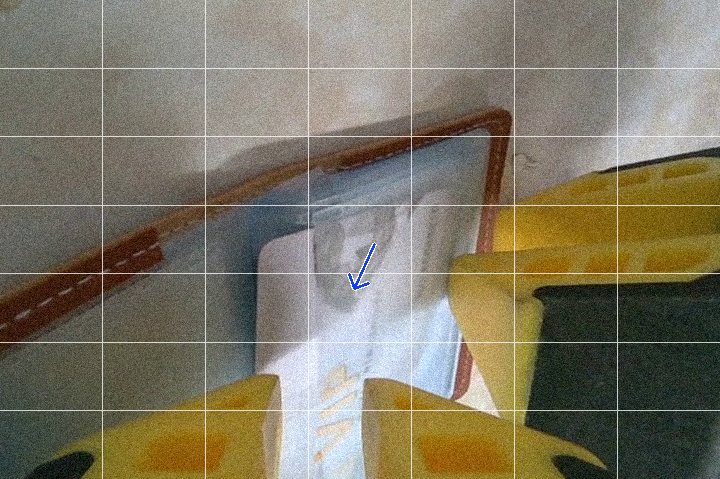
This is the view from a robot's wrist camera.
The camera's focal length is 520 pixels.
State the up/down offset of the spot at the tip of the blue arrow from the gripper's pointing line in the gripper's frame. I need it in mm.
9 millimeters up
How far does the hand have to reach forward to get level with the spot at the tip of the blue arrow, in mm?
approx. 23 millimeters
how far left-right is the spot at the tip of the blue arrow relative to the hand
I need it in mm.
7 millimeters right
